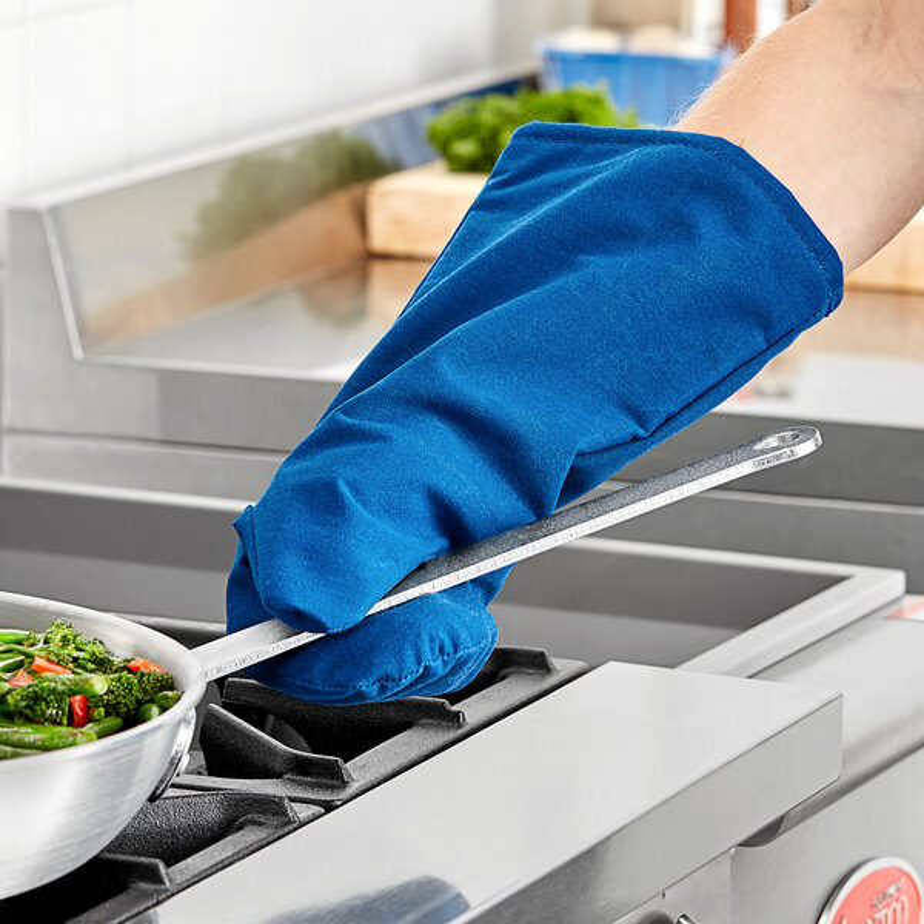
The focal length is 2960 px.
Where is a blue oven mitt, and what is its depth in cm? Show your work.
Position in the image: (524, 387)
Opposite edges: (251, 673), (750, 160)
Size in pixels = √((750 - 251)² + (673 - 160)²) = 716 px
Actual size ≈ 30.0 cm
Distance from the camera = focal length · actual size / size in pixels = 2960 · 30.0 / 716 = 124.0 cm
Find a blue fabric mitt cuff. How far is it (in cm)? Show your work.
Position in the image: (727, 159)
Opposite edges: (530, 122), (841, 264)
Size in pixels = √((841 - 530)² + (264 - 122)²) = 342 px
Actual size ≈ 14.7 cm
Distance from the camera = focal length · actual size / size in pixels = 2960 · 14.7 / 342 = 127.2 cm
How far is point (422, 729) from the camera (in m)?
1.282
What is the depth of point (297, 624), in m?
1.150
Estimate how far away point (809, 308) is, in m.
1.270
